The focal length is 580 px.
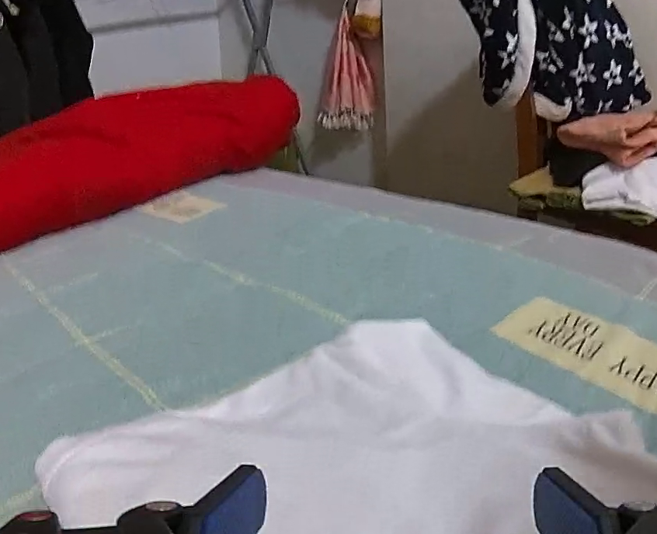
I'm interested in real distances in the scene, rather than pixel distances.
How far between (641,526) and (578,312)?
0.338m

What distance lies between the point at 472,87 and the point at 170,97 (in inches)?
41.04

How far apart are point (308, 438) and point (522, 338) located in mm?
172

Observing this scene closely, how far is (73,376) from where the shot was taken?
1.204 feet

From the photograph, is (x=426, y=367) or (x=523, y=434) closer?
(x=523, y=434)

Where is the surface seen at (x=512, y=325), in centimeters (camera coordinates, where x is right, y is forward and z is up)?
(12.5, 38.2, -3.9)

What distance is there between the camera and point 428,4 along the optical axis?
164.7 centimetres

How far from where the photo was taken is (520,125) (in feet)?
3.737

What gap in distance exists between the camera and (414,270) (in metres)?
0.483

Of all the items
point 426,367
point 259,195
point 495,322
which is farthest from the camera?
point 259,195

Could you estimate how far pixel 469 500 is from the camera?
0.212 metres

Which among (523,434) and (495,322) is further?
(495,322)

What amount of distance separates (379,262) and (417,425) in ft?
0.832

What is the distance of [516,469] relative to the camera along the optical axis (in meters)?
0.221

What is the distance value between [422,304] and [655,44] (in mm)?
1186

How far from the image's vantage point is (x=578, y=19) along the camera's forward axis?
40.71 inches

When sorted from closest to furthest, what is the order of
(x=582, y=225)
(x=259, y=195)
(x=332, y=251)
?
(x=332, y=251) → (x=259, y=195) → (x=582, y=225)

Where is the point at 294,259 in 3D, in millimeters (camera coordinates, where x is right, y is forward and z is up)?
(-31, 530, 7)

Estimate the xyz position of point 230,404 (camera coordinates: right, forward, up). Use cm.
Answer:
(-5.2, 29.7, -7.1)

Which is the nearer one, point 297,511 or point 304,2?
point 297,511

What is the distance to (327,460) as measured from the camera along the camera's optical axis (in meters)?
0.247

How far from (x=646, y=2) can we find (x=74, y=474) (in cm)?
146.9

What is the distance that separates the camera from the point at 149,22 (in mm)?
2373
